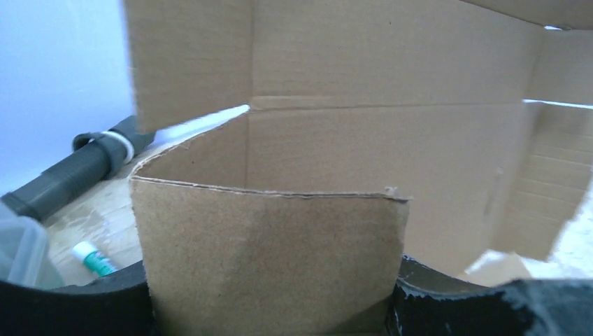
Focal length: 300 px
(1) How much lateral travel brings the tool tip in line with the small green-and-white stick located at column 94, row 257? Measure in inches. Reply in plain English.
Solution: Just about 8.3 inches to the left.
